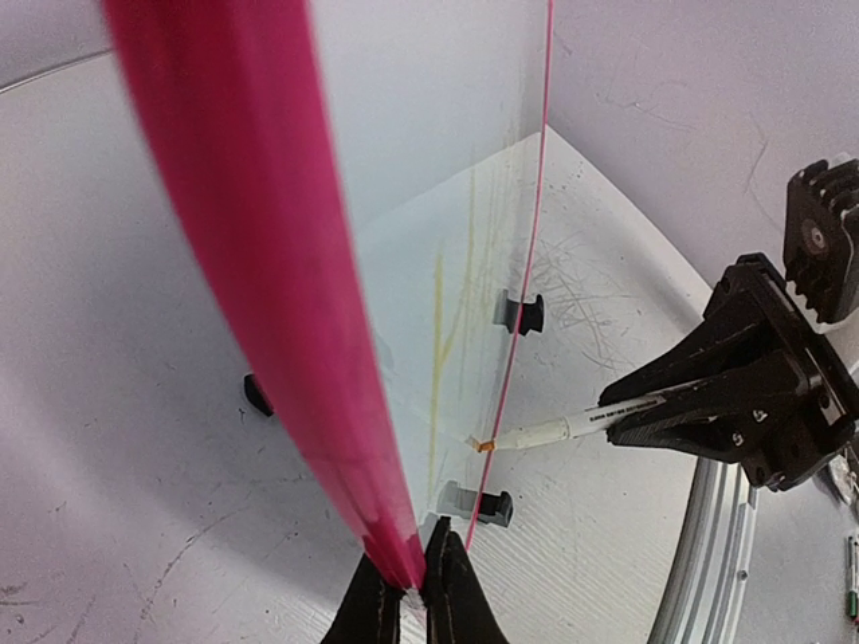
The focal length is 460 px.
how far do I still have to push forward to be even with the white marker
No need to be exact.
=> Looks like 7 cm.
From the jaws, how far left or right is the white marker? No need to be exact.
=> It's 7 cm to the right.
